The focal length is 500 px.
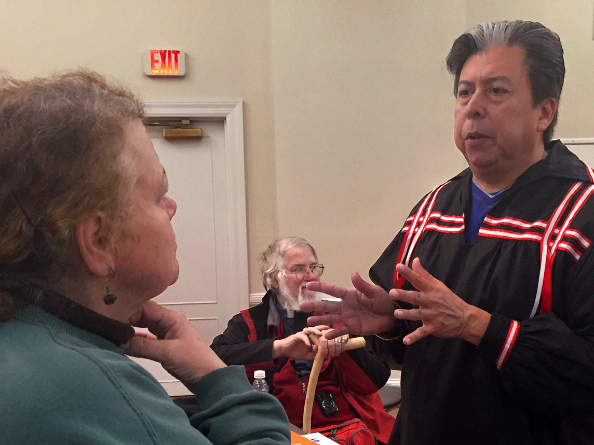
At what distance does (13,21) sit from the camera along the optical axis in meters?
3.69

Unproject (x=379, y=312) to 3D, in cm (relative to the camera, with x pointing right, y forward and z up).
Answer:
(22, 131, -24)

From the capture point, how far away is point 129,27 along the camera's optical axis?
3758mm

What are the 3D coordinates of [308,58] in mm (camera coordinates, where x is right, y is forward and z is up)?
(82, 3636, 1196)

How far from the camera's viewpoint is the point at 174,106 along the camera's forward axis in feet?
12.5

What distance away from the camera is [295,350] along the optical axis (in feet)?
7.26

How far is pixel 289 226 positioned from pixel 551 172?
106 inches

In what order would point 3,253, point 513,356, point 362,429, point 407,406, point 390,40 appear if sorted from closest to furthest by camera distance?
point 3,253 < point 513,356 < point 407,406 < point 362,429 < point 390,40

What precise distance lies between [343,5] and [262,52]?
2.33 feet

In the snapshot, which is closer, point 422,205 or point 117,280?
point 117,280

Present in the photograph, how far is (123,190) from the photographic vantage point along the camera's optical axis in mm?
684

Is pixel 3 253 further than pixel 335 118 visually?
No

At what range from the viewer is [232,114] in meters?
3.87

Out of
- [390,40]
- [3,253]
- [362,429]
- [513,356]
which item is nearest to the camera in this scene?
[3,253]

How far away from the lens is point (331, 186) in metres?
3.72

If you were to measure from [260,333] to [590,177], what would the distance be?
1727mm

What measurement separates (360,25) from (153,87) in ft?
5.32

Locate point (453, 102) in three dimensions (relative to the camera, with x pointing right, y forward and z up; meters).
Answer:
(1.17, 3.73, 0.90)

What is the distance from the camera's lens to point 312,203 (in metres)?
3.74

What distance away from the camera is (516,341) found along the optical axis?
1036mm

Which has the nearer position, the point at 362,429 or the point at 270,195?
the point at 362,429

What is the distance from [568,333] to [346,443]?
124 cm

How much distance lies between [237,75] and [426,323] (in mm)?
3210
